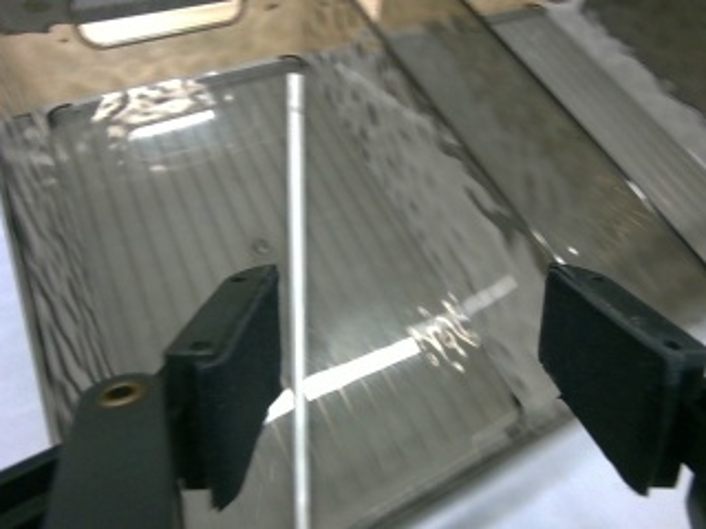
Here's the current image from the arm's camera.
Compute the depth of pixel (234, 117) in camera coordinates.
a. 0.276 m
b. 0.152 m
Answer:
a. 0.276 m
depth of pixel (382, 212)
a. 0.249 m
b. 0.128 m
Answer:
a. 0.249 m
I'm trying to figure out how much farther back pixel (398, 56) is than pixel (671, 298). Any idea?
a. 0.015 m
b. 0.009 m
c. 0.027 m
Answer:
c. 0.027 m
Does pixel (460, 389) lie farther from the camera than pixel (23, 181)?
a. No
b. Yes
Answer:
b. Yes
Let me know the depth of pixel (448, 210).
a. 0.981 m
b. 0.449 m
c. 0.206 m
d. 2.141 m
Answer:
c. 0.206 m
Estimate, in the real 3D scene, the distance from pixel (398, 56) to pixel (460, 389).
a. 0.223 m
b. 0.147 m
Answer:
b. 0.147 m
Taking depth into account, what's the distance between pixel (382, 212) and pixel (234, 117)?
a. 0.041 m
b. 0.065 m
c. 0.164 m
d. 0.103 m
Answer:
d. 0.103 m
